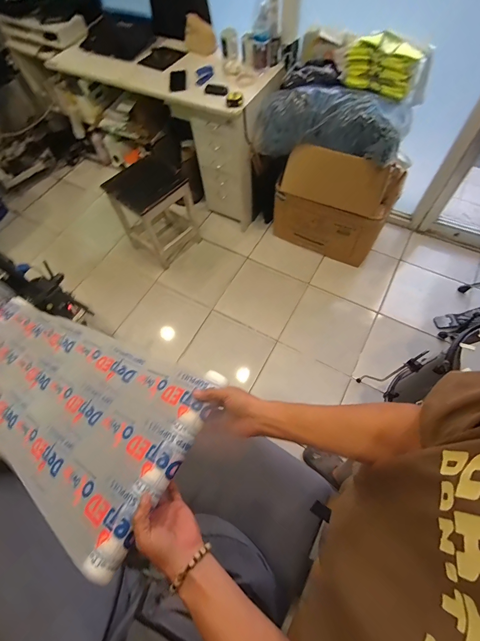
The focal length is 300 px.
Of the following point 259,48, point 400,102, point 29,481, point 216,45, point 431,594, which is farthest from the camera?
point 216,45

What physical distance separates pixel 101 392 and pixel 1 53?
2.22 m

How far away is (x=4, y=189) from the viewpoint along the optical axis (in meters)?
1.91

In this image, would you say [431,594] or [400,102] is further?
[400,102]

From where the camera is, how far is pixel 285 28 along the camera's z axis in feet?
4.58

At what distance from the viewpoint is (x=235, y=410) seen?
1.645 feet

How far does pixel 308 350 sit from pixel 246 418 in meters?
1.06

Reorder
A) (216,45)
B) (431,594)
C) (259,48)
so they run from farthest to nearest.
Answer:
(216,45)
(259,48)
(431,594)

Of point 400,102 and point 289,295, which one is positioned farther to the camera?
point 289,295

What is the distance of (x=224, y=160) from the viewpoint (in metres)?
1.53

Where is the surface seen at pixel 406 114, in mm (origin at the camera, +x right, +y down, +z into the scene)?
(690, -855, 1252)

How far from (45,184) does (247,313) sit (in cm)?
170.3

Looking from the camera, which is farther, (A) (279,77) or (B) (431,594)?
(A) (279,77)

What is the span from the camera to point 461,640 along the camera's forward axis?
21.4 centimetres

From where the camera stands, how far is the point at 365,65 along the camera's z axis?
114.5 cm

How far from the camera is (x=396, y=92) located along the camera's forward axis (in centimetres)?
114.8

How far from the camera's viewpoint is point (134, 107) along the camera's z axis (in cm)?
158.8

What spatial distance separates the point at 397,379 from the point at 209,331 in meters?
0.91

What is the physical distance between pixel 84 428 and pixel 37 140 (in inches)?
90.12

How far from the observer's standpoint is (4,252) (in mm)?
1843

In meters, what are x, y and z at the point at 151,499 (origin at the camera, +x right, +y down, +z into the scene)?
(-0.135, 0.275, 0.464)

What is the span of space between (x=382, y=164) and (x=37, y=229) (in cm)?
199.6

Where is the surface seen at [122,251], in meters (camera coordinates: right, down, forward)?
(-0.667, -0.393, 1.719)
